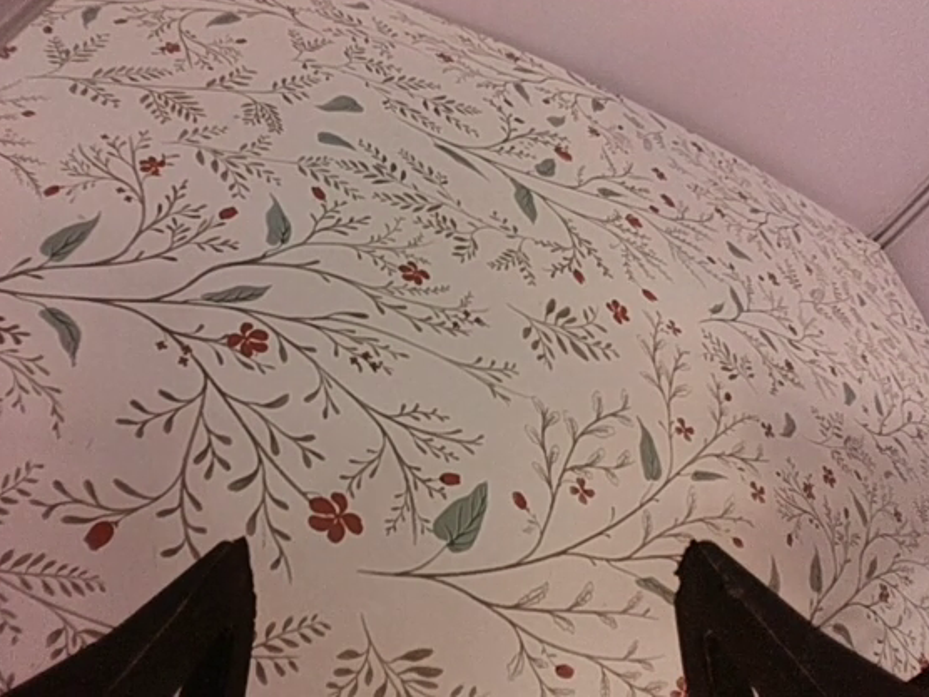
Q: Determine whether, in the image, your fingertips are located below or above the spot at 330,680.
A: above
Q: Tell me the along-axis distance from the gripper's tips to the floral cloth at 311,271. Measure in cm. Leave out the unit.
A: 16
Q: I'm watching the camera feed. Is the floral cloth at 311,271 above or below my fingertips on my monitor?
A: above
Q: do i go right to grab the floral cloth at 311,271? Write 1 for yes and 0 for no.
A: 0
